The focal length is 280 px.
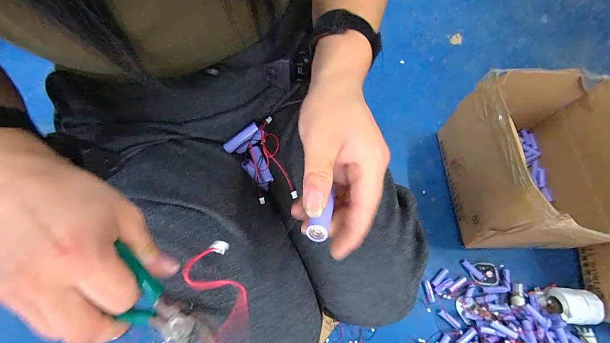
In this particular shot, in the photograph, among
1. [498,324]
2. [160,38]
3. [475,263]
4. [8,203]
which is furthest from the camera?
[475,263]

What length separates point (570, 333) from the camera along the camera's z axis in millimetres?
612

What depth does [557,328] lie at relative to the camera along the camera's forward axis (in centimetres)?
59.7

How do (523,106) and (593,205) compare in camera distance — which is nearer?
(593,205)

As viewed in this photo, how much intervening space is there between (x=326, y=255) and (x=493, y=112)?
0.510 metres

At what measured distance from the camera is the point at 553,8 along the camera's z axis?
42.04 inches

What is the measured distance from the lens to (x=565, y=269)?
0.693 m

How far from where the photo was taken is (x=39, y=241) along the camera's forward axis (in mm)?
151

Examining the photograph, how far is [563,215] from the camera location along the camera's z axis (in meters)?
0.479

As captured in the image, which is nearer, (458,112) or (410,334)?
(410,334)

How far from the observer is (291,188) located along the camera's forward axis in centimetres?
30.7

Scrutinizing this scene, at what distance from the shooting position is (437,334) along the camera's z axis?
0.626 metres

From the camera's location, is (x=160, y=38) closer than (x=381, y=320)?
Yes

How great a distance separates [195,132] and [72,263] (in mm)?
184

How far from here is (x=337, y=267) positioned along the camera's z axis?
0.266m

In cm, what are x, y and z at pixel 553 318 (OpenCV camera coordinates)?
(54.0, 32.0, 60.9)

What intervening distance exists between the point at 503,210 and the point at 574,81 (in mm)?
405

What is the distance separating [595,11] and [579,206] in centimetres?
84.7

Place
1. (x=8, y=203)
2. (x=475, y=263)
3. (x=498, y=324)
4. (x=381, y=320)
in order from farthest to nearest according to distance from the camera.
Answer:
1. (x=475, y=263)
2. (x=498, y=324)
3. (x=381, y=320)
4. (x=8, y=203)

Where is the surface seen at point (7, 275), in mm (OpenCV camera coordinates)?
(-161, 57, 151)

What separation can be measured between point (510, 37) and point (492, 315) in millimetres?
915

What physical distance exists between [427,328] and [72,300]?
689 millimetres

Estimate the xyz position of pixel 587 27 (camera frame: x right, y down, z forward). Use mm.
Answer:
(1008, -513, 998)
